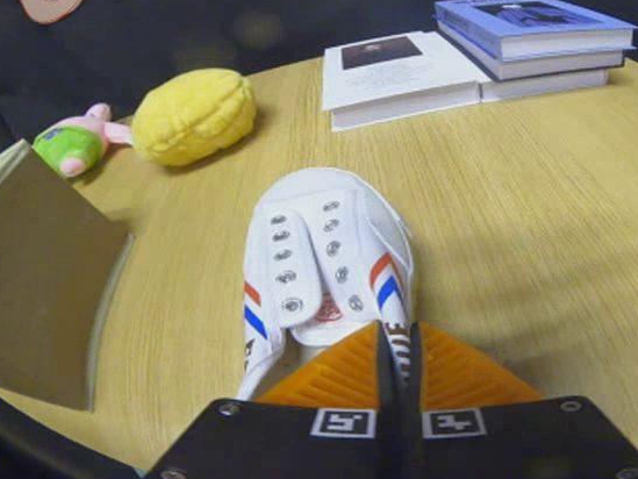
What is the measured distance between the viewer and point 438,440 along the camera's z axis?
66mm

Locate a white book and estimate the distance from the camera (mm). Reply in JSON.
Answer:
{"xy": [398, 72], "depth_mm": 396}

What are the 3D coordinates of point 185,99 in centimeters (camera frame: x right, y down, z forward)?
(-15.3, -16.5, 37.2)

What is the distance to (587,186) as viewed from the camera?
0.235 m

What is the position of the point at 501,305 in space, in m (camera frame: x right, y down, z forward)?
(0.104, 0.047, 0.202)

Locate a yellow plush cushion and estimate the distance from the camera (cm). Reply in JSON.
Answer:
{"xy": [194, 118], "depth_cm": 37.2}

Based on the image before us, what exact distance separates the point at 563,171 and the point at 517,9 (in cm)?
27.8

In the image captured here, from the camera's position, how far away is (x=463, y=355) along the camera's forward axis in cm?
11.3

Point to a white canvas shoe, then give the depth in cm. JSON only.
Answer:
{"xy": [324, 259], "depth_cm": 16.4}

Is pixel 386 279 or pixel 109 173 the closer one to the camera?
pixel 386 279

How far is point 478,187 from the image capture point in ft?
0.891

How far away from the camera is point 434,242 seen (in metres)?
0.250

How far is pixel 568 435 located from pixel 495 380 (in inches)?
1.47

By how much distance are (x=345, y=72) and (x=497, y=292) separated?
365mm

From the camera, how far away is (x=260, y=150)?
407mm

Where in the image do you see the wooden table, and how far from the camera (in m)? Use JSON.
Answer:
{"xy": [600, 227], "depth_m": 0.209}

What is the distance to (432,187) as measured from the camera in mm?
286

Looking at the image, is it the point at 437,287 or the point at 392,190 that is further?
the point at 392,190

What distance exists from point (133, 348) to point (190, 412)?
0.276 ft

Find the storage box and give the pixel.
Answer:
(14, 285)

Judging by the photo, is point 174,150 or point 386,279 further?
point 174,150

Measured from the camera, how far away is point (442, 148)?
12.50 inches
